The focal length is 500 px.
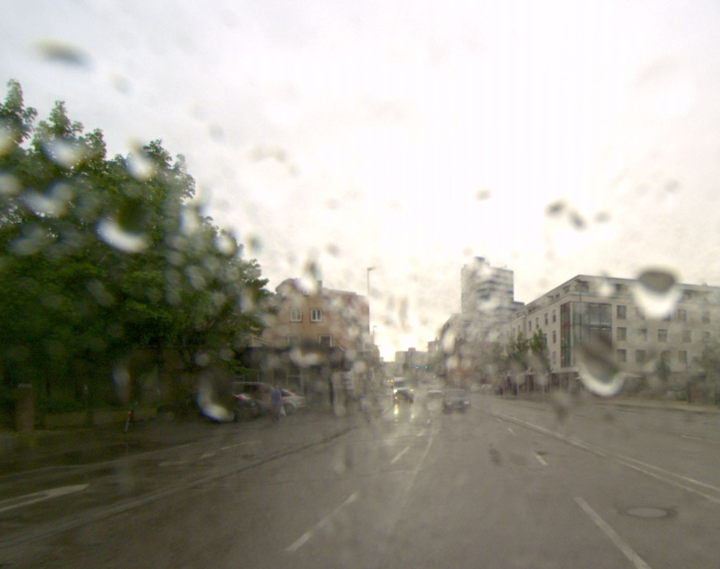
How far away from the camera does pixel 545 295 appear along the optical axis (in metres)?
75.0

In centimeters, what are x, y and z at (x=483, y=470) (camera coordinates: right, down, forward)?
(250, 373, 943)

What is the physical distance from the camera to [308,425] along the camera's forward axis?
22695mm

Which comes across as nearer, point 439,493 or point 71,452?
point 439,493

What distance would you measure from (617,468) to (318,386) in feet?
113

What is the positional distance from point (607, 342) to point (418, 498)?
63.9m

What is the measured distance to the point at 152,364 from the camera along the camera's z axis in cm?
3671

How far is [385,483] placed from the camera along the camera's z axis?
8.81 metres

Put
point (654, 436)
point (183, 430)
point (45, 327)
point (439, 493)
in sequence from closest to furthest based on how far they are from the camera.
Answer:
point (439, 493), point (654, 436), point (45, 327), point (183, 430)

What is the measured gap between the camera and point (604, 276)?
65.1m

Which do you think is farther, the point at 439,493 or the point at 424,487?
the point at 424,487

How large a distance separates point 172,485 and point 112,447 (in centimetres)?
647

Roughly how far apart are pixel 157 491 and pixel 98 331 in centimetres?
938

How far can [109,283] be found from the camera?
75.8ft

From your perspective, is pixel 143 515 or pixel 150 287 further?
pixel 150 287

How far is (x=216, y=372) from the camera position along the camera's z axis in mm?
32677

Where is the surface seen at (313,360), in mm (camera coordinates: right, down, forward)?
(-2943, 5290, 35718)

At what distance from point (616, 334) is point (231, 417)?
184 feet

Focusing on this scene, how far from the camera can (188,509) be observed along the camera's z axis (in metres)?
7.89

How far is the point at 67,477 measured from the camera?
438 inches

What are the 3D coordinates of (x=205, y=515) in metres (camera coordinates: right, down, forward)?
(-2.19, 3.33, 7.38)

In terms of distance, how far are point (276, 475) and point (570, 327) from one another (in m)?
59.5

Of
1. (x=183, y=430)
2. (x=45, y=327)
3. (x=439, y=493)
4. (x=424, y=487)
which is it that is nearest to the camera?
(x=439, y=493)
